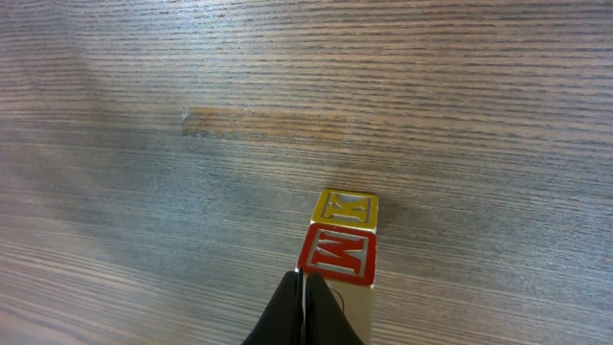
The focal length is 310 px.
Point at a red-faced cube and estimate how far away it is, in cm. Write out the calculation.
Position in the image: (339, 248)
Opposite edges: (304, 246), (375, 260)
Size in pixels = sqrt((375 - 304)^2 + (260 - 246)^2) = 72 px
True size ≈ 2.8 cm
Distance from the camera = focal length * true size / size in pixels = 310 * 2.8 / 72 = 12.1 cm
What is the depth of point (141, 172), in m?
0.20
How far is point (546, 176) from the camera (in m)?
0.14
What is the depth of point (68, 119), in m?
0.19
